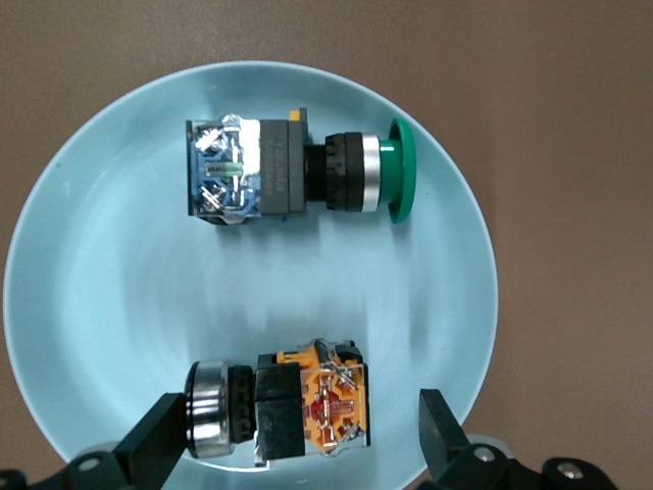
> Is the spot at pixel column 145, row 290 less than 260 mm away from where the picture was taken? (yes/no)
Yes
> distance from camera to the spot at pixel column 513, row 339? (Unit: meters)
Maybe 0.179 m.
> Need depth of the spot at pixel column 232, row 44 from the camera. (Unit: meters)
The spot at pixel column 232, row 44 sits about 0.160 m away.
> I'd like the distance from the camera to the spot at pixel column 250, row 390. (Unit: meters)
Depth: 0.148 m.
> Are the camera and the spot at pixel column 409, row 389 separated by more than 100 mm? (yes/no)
Yes
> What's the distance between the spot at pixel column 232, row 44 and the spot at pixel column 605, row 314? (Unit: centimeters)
They're about 20.4 cm apart.
